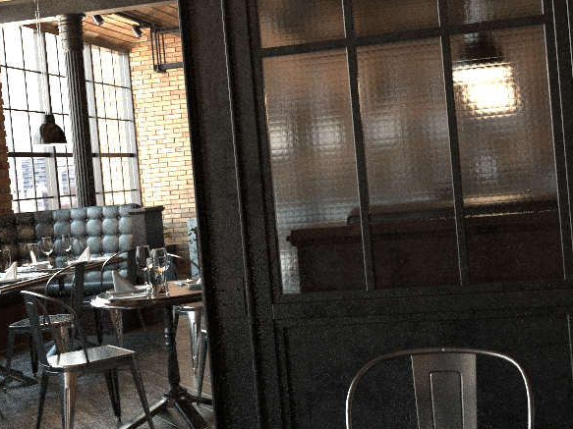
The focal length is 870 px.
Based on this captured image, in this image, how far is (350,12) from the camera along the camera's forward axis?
9.33ft

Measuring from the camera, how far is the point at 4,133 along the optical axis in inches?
388

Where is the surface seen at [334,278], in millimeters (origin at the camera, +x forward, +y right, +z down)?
(2931, 162, 214)

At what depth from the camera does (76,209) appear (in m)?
8.93

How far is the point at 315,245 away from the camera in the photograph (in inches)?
116

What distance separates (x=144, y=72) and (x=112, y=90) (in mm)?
661

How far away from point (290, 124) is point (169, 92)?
10641 mm

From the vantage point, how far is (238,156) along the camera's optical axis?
2.95 metres

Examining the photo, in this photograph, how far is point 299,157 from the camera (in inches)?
116

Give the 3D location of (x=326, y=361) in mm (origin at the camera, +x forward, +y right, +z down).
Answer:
(2953, 137, 497)

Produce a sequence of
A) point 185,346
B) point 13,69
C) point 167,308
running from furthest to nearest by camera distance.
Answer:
point 13,69 → point 185,346 → point 167,308

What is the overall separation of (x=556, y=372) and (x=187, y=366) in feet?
13.6

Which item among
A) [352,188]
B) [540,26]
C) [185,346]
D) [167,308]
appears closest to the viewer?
[540,26]

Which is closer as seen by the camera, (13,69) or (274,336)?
(274,336)

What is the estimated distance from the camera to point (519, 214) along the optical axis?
9.06ft

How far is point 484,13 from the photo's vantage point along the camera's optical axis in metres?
2.75

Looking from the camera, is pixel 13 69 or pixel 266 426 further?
pixel 13 69

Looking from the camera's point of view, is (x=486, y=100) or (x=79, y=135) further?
(x=79, y=135)

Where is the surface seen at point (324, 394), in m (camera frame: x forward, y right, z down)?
(2.96, 0.13, 0.61)

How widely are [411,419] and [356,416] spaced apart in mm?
185

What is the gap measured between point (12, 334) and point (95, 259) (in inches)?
54.1

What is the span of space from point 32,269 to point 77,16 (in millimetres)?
3253

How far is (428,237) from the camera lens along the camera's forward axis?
9.32ft
